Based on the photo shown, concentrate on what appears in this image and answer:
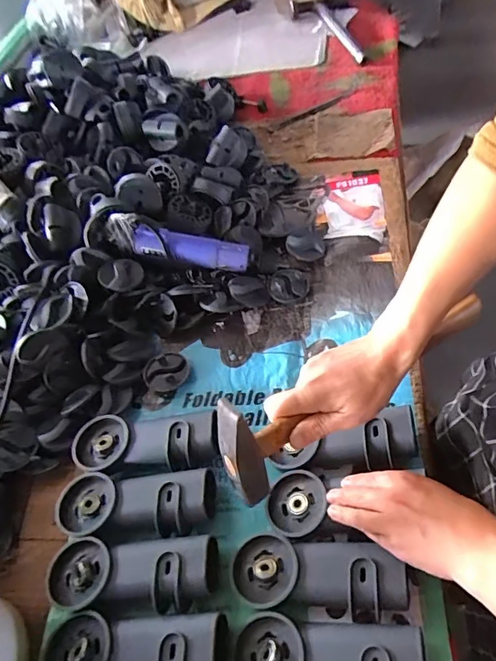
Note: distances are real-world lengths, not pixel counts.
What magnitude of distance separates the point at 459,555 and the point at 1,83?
101.7cm

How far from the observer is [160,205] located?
726mm

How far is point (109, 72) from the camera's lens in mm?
959

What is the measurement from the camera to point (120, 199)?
0.700 metres

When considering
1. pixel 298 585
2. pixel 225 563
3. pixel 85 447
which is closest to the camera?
pixel 298 585

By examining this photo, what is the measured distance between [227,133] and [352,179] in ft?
0.729

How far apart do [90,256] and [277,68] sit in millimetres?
665

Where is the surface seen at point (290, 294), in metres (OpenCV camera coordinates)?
(0.062, -0.046, 0.641)

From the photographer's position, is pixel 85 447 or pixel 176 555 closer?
pixel 176 555

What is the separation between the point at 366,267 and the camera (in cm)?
64.3

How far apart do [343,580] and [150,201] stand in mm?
576

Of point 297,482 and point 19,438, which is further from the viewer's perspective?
point 19,438

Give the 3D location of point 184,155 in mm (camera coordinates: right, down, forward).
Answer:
(-104, -298, 843)

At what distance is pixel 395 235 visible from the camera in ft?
2.200

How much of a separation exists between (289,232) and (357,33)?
680 millimetres

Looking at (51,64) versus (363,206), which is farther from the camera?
(51,64)

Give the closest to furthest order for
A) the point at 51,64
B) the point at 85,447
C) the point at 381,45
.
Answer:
the point at 85,447 → the point at 51,64 → the point at 381,45

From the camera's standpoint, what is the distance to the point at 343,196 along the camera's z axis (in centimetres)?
75.0

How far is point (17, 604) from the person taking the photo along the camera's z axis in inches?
18.94

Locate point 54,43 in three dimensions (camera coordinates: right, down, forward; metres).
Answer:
(-0.452, -0.679, 1.221)

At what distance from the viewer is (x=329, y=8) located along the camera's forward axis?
1.150 metres

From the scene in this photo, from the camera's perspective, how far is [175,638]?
1.269 feet

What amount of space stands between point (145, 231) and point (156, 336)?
145 millimetres
